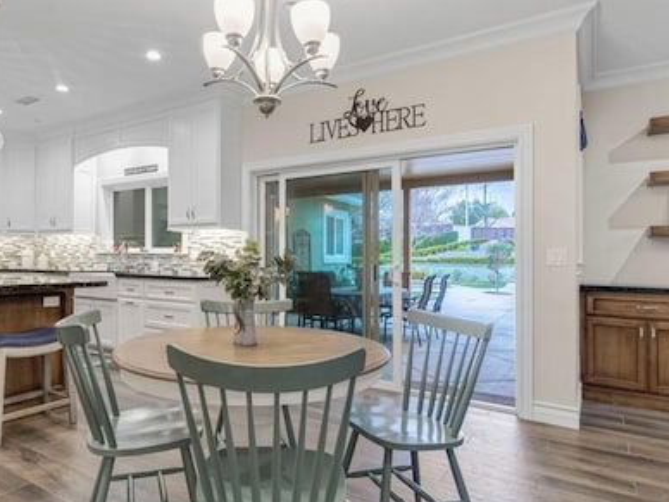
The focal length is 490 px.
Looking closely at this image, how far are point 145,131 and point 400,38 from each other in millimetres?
3076

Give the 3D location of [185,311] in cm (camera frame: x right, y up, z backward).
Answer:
(-148, -59, -464)

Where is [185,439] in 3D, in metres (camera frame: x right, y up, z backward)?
(-0.57, -0.71, -1.77)

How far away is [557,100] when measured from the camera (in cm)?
362

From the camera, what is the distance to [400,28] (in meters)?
3.66

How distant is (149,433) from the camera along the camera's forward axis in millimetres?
1808

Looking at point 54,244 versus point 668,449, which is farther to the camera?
point 54,244

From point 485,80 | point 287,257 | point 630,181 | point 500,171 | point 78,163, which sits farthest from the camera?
point 500,171

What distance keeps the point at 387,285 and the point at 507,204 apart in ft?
17.5

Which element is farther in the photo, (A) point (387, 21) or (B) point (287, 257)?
(A) point (387, 21)

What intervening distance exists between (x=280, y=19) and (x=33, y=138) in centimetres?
470

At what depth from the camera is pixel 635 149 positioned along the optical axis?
181 inches

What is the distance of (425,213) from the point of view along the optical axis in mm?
9464

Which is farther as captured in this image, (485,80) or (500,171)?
(500,171)

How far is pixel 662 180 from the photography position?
4.41m

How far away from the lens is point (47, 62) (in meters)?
3.95

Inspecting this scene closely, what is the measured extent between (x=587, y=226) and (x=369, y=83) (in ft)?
7.63

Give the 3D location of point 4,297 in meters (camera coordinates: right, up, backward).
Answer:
(-2.30, -0.32, -3.10)

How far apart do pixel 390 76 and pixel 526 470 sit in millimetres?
3065

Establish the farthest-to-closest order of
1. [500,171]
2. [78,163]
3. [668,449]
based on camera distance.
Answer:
[500,171] → [78,163] → [668,449]

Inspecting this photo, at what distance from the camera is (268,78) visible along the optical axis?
234 centimetres

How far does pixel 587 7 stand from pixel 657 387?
2790 mm

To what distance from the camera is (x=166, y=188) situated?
5891 millimetres
